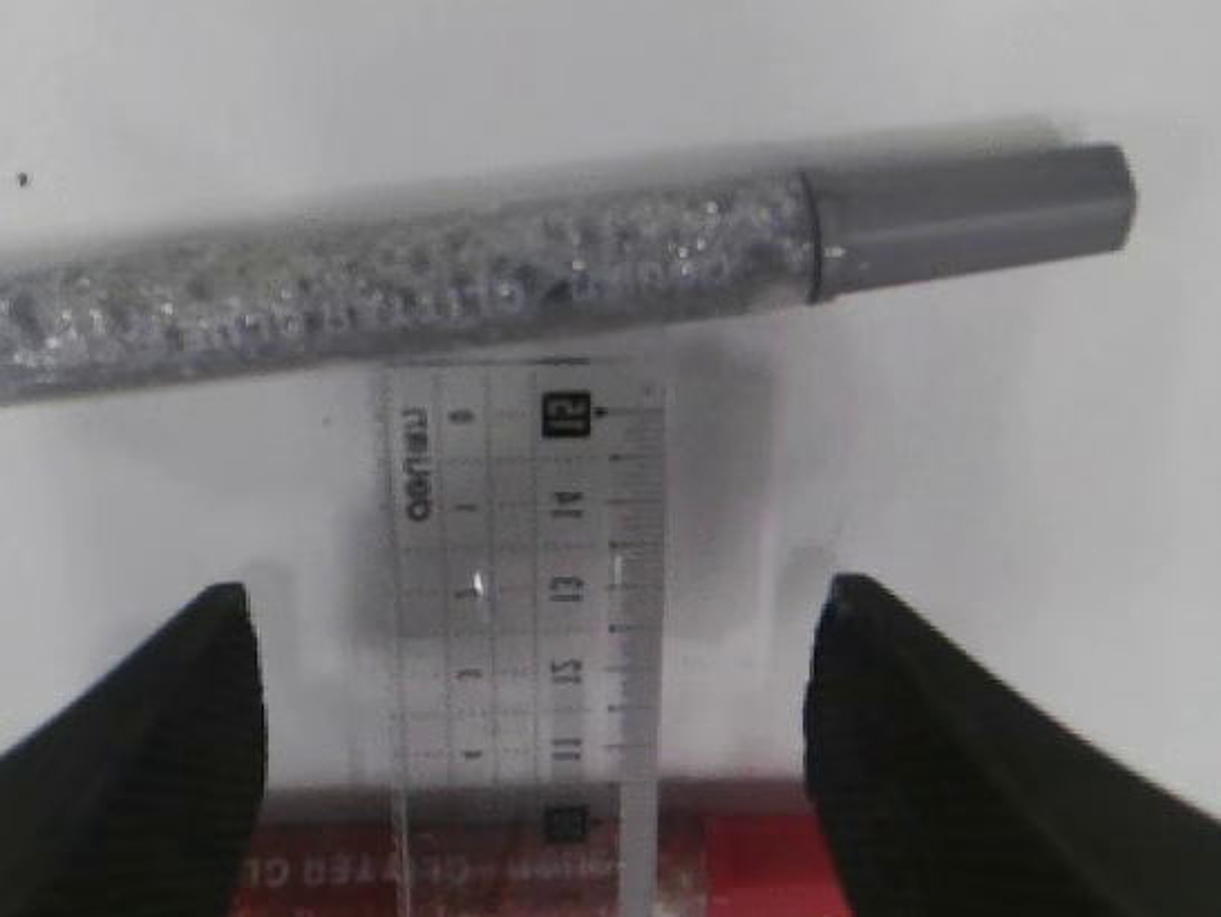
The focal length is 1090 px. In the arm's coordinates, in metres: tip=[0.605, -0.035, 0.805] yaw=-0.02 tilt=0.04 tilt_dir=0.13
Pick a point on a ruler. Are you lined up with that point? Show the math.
Ruler: at (526, 560)
Going straight down, the gripper lands at: (531, 612)
Gap right in the picture: about -0.001 m
Gap up in the picture: about 0.008 m
Picture right, in the arm's axes = (cos(yaw), sin(yaw)) = (cos(-0.02), sin(-0.02)) = (1.000, -0.020)
Picture up, in the arm's axes = (-sin(yaw), cos(yaw)) = (0.020, 1.000)
Move = gap right * picture right + gap up * picture up = -0.001 * (1.000, -0.020) + 0.008 * (0.020, 1.000) = (-0.001, 0.008) m
Target = tip + move = (0.605, -0.035) + (-0.001, 0.008) = (0.604, -0.027) m
Length of the move = sqrt((-0.001)^2 + 0.008^2) = 0.008 m
Lined up (within 0.02 m)? 0.008 < 0.02, so yes
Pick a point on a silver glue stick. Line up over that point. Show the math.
Silver glue stick: at (383, 289)
Going straight down, the gripper lands at: (531, 612)
Gap right in the picture: about -0.015 m
Gap up in the picture: about 0.037 m
Picture right, in the arm's axes = (cos(yaw), sin(yaw)) = (cos(-0.02), sin(-0.02)) = (1.000, -0.020)
Picture up, in the arm's axes = (-sin(yaw), cos(yaw)) = (0.020, 1.000)
Move = gap right * picture right + gap up * picture up = -0.015 * (1.000, -0.020) + 0.037 * (0.020, 1.000) = (-0.014, 0.037) m
Target = tip + move = (0.605, -0.035) + (-0.014, 0.037) = (0.591, 0.002) m
Length of the move = sqrt((-0.014)^2 + 0.037^2) = 0.040 m
Already lined up (within 0.02 m)? 0.040 >= 0.02, so no
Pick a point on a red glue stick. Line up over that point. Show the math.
Red glue stick: at (495, 880)
Going straight down, the gripper lands at: (531, 612)
Gap right in the picture: about -0.005 m
Gap up in the picture: about -0.036 m
Picture right, in the arm's axes = (cos(yaw), sin(yaw)) = (cos(-0.02), sin(-0.02)) = (1.000, -0.020)
Picture up, in the arm's axes = (-sin(yaw), cos(yaw)) = (0.020, 1.000)
Move = gap right * picture right + gap up * picture up = -0.005 * (1.000, -0.020) + (-0.036) * (0.020, 1.000) = (-0.006, -0.036) m
Target = tip + move = (0.605, -0.035) + (-0.006, -0.036) = (0.599, -0.071) m
Length of the move = sqrt((-0.006)^2 + (-0.036)^2) = 0.036 m
Already lined up (within 0.02 m)? 0.036 >= 0.02, so no
